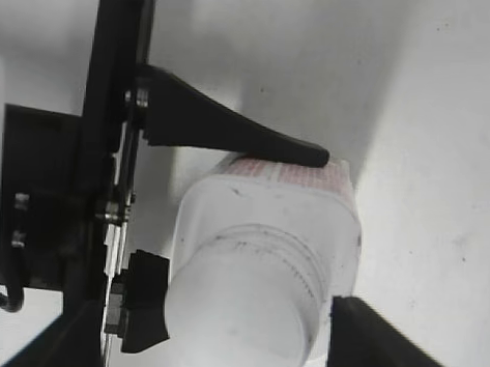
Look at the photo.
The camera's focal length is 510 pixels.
The bottle seen at (267, 237) is, relative to the gripper in this image, on the right.
Vertical direction of the bottle seen at (267, 237) from the white cap seen at (245, 301) in the frame: up
